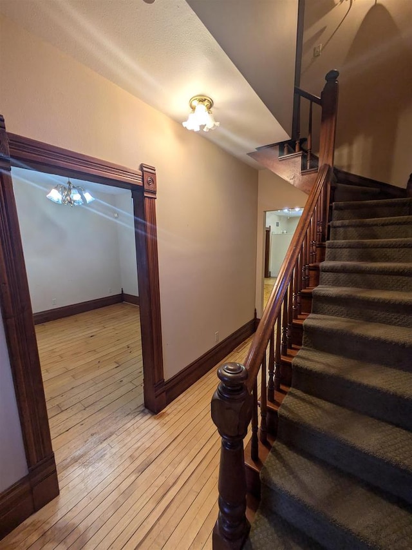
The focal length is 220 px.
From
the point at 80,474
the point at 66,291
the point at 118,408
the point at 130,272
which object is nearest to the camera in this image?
the point at 80,474

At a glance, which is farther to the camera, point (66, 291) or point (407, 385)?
point (66, 291)

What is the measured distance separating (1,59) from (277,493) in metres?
2.50

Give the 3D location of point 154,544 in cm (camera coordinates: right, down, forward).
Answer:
(-28, 146, 119)

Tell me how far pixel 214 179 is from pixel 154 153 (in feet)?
3.04

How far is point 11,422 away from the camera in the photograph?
1.23m

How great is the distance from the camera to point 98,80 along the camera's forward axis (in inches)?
57.8

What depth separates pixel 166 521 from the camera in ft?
4.25

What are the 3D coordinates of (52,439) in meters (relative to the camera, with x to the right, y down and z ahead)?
(-1.29, 1.38, 1.85)

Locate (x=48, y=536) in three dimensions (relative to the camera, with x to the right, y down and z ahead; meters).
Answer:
(-0.88, 1.46, 1.23)

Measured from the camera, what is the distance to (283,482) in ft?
3.49

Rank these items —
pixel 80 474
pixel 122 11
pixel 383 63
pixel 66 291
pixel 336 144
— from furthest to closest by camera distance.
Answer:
pixel 66 291
pixel 336 144
pixel 383 63
pixel 80 474
pixel 122 11

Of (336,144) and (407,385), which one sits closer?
(407,385)

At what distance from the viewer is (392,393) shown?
3.76 feet

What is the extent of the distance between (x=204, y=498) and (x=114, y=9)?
9.01 ft

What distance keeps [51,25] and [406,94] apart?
373cm

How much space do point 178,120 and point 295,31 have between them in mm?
1110

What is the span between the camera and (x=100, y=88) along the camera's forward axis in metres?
1.49

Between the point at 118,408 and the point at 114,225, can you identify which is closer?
the point at 118,408

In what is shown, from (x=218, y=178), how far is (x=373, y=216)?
1.74 metres

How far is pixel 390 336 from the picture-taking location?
1.34 m

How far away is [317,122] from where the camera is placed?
3.23 meters

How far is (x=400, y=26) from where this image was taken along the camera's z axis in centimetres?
232
